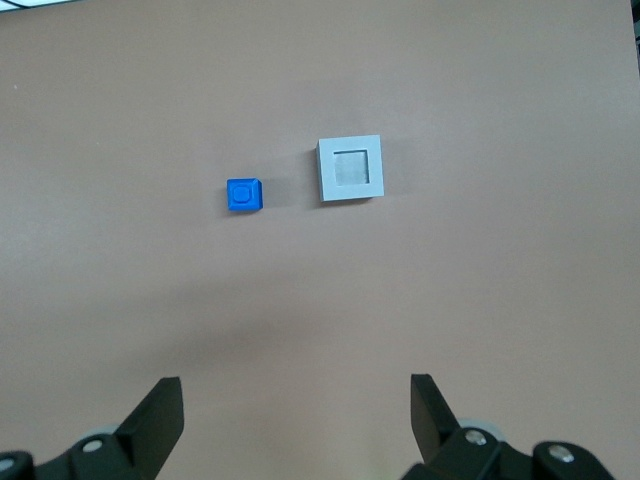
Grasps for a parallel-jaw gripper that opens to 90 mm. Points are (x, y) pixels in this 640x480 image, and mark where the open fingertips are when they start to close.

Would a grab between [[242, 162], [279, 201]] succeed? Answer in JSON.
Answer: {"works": false, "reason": "slips"}

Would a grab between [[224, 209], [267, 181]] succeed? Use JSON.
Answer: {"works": true}

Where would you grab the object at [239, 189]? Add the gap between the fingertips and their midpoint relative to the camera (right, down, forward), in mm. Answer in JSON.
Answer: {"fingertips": [[223, 196], [266, 194]], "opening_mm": 66, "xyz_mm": [-122, -70, 593]}

